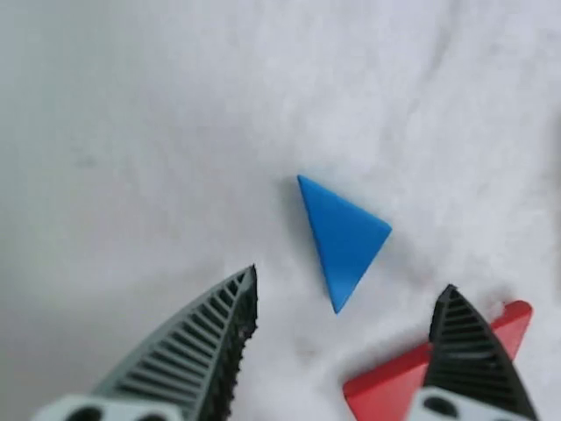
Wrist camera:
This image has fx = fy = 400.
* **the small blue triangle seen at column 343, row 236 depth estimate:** 12.0 centimeters
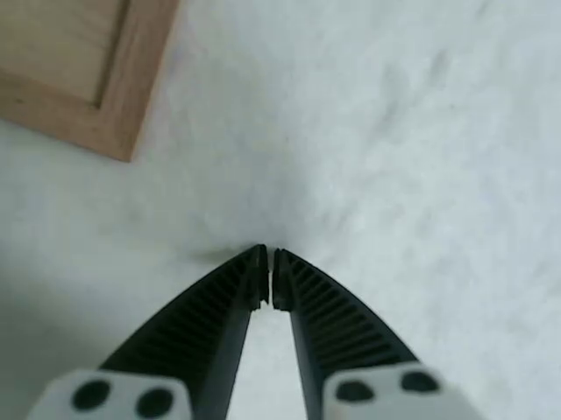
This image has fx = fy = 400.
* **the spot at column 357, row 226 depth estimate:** 11.9 centimeters
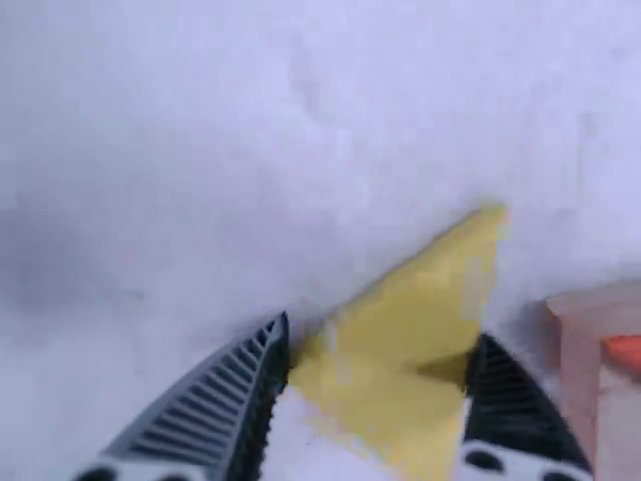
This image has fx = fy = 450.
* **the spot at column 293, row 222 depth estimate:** 10.0 centimeters
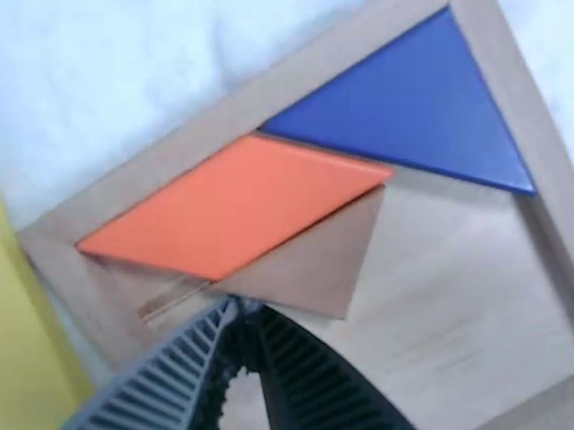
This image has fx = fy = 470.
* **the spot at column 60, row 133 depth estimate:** 10.3 centimeters
